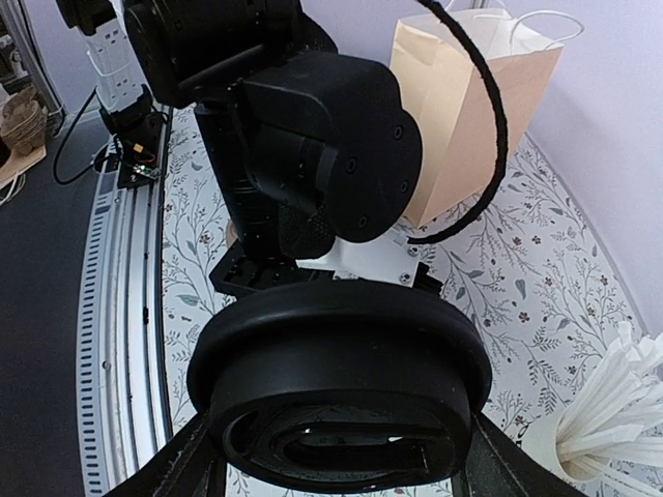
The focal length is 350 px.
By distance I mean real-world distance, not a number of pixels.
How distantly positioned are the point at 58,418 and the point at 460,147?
0.61 meters

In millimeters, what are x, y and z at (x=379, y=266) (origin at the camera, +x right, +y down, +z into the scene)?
(28, 13, 215)

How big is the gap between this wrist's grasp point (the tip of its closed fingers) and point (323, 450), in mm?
9

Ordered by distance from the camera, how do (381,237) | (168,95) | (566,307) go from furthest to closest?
(566,307), (381,237), (168,95)

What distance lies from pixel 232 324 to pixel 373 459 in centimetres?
6.1

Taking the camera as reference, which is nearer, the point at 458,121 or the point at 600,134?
the point at 458,121

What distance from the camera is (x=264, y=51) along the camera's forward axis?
0.508 feet

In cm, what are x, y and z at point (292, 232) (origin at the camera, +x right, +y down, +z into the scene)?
(-2.3, -0.8, 19.6)

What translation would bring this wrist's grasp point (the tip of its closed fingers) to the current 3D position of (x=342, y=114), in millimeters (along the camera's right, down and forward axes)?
(2, -95, 17)

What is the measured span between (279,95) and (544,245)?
0.52 m

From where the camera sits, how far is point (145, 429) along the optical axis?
13.31 inches

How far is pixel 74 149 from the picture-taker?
1.912 feet

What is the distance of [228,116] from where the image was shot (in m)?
0.16

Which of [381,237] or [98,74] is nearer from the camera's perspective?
[381,237]

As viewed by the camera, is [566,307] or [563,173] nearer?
[566,307]

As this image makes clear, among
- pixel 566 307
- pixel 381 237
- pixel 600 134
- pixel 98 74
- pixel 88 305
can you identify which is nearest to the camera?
pixel 381 237

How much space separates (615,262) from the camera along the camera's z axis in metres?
0.49

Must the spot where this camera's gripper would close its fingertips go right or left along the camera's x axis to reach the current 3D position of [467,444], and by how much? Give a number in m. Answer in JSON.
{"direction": "right", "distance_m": 0.034}

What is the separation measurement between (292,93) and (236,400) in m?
0.10

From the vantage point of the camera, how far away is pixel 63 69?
555 mm

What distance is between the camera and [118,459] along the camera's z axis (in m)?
0.31

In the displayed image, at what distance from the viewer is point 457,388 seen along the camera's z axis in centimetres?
7.3

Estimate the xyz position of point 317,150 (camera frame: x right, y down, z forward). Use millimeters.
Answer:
(-6, -34, 121)

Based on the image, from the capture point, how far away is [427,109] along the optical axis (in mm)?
361

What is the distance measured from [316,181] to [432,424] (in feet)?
0.28

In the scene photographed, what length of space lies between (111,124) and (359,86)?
529mm

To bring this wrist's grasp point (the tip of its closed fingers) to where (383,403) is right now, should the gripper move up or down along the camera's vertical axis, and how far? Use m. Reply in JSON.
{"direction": "up", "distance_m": 0.019}
